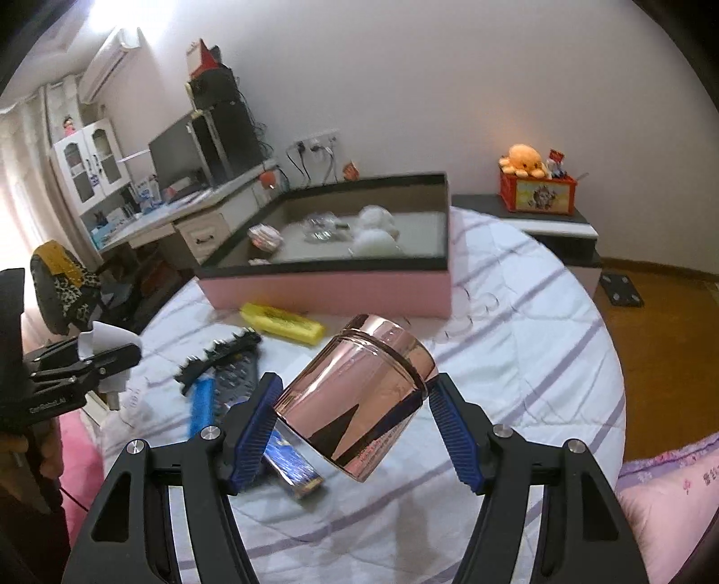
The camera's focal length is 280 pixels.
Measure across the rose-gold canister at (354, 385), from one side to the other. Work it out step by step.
Real span ≈ 4.5 cm
Edges: (316, 355), (406, 427)
Span in pixels = sqrt((406 - 316)^2 + (427 - 355)^2) = 115 px
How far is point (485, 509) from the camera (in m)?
0.046
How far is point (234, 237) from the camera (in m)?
0.354
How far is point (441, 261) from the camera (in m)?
0.197
